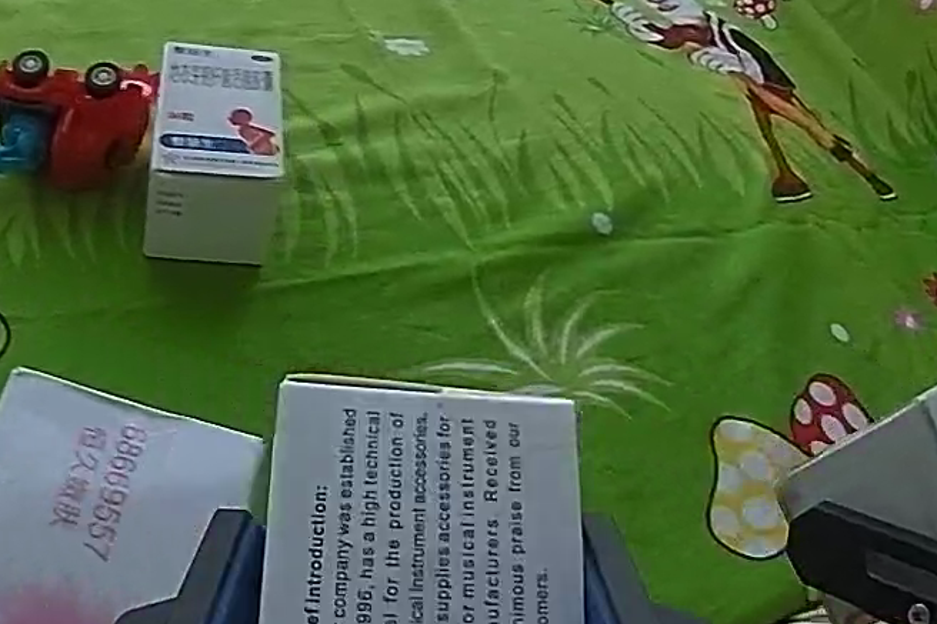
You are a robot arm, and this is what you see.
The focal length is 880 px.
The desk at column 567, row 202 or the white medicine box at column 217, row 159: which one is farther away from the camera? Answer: desk
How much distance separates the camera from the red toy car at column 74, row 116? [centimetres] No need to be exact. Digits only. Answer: 27
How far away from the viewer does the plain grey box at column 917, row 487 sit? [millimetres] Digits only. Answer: 151
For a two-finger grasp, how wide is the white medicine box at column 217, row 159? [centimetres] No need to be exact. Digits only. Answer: 4
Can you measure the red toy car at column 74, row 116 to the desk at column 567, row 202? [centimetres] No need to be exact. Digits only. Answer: 19
